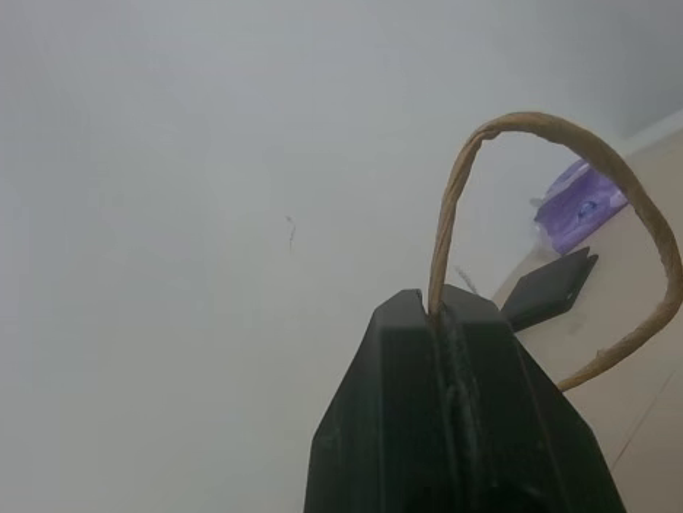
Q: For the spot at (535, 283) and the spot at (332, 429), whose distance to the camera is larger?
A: spot at (535, 283)
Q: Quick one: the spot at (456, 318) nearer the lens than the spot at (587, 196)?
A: yes
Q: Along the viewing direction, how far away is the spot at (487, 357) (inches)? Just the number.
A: 2.7
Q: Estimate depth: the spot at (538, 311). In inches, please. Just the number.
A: 22.0
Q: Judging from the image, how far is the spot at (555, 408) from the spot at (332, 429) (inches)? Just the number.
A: 1.0
